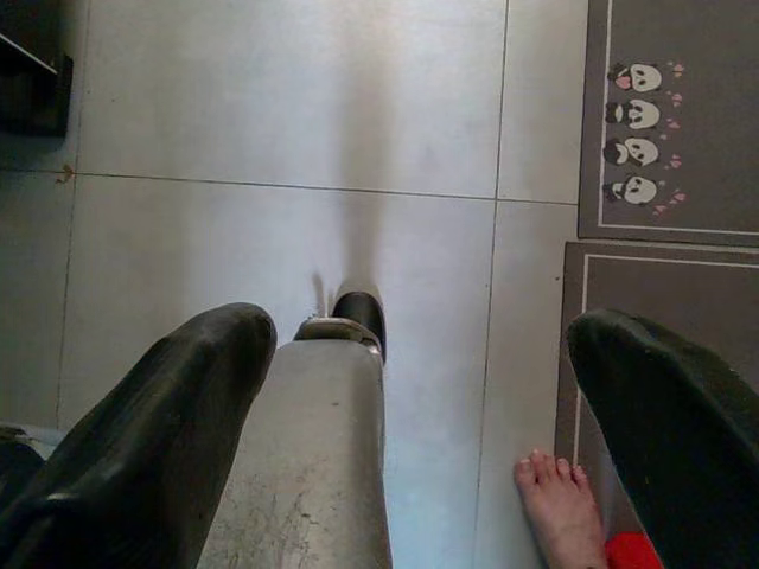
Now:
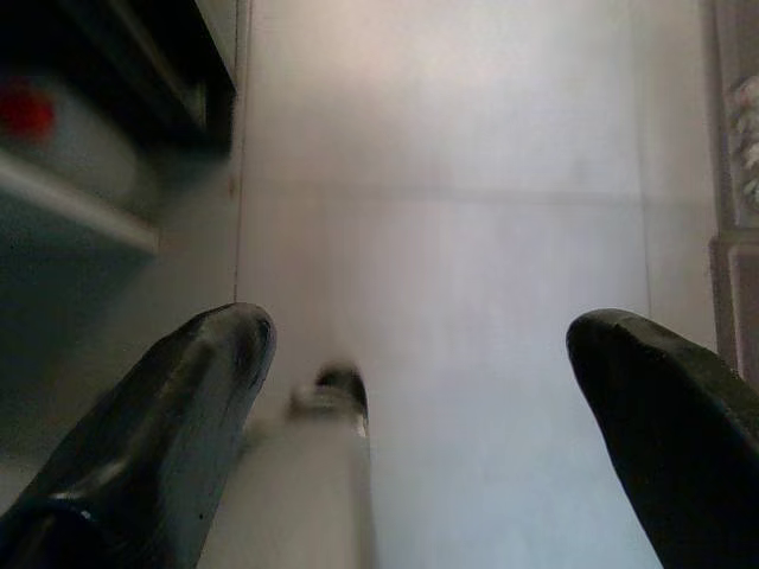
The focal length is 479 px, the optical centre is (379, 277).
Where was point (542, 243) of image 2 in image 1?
[381, 238]
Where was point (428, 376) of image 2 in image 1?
hidden
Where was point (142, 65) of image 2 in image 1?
out of view
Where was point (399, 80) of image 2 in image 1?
[240, 59]
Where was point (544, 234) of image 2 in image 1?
[384, 228]
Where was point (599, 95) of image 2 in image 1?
[456, 78]
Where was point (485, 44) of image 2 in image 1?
[335, 21]
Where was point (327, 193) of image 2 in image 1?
[162, 179]
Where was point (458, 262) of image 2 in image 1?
[290, 255]
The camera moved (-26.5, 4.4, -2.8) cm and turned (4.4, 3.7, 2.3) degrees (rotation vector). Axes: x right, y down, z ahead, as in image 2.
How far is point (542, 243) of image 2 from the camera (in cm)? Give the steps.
Match in image 1: (381, 238)
Lens distortion: small
Without the rotation = (381, 238) rotated by (-4.4, -3.7, -2.3) degrees = (349, 275)
Parallax in x = 349 - 542 = -193 px
Pixels from centre = 349 - 379 = -30 px
Depth = (focal length * move right - pixels from centre * move ahead) / parallax = (479 * (-26.5) - (-30) * (-2.8)) / (-193) = (-12693.5 - 84) / (-193) = -12777.5 / (-193) = 66.2 cm
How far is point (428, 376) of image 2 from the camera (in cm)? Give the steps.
Match in image 1: hidden, so can't triangulate
Estimated depth ~ 63.7 cm
